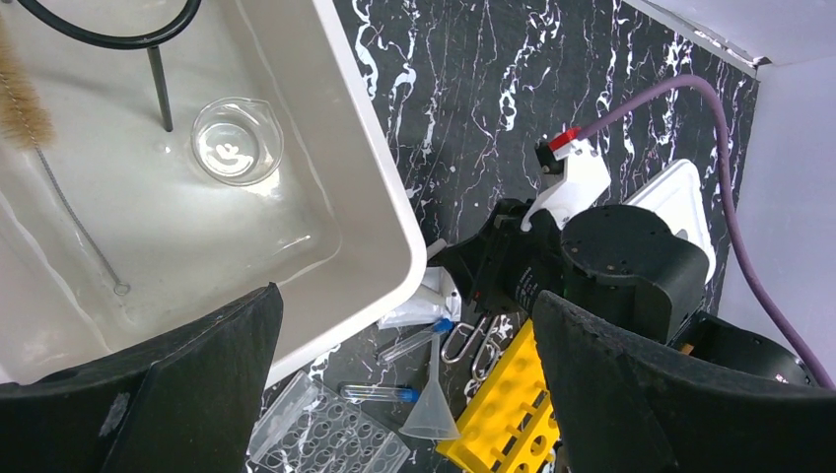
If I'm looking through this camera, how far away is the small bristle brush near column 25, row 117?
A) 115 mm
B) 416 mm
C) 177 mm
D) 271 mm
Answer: D)
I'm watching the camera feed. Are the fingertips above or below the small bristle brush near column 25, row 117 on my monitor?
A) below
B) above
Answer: A)
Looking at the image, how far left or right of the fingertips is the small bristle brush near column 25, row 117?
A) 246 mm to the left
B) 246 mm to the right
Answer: A)
